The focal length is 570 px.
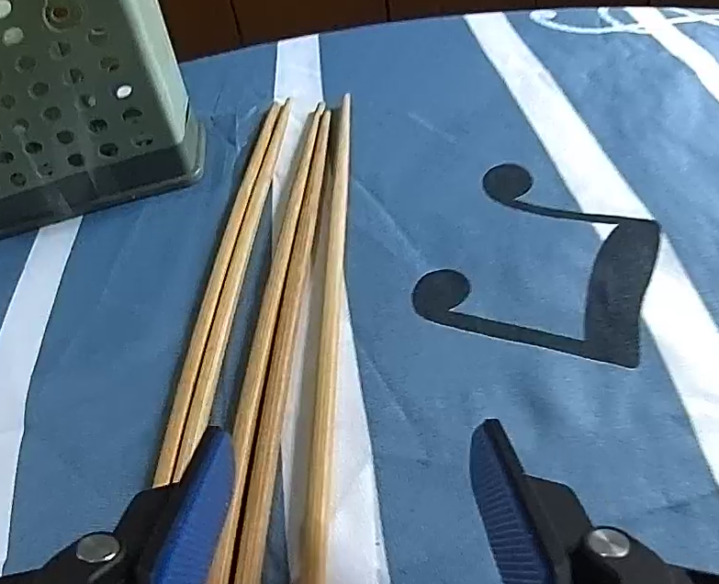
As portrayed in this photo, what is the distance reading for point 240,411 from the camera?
7.24 inches

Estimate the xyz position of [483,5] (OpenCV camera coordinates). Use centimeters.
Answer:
(34.0, -78.1, 138.7)

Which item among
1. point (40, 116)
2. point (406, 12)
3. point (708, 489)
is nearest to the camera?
point (708, 489)

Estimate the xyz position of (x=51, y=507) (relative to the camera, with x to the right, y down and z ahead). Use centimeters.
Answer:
(-11.0, 7.7, 17.1)

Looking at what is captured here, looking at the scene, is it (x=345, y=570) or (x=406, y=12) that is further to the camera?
(x=406, y=12)

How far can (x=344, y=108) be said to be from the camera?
0.974 ft

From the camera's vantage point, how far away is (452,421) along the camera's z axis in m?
0.18

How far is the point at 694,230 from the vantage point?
215 mm

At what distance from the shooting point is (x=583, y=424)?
0.17 metres

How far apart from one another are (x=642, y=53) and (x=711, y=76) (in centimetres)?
5.0

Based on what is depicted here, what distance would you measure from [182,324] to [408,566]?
0.13m

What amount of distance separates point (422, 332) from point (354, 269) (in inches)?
1.63

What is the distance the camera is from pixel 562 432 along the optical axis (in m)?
0.17

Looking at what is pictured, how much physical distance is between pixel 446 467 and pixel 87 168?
22.0cm

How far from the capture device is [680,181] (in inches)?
9.35

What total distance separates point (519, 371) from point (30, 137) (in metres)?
0.24

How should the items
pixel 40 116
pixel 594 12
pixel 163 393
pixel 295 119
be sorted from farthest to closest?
pixel 594 12
pixel 295 119
pixel 40 116
pixel 163 393

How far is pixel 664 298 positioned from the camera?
19.6 centimetres

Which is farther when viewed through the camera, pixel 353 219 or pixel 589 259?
pixel 353 219

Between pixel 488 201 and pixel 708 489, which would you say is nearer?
pixel 708 489

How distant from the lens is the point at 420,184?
25.5 centimetres

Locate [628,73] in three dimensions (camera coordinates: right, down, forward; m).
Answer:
(0.167, -0.136, 0.306)

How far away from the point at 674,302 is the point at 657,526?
0.292ft
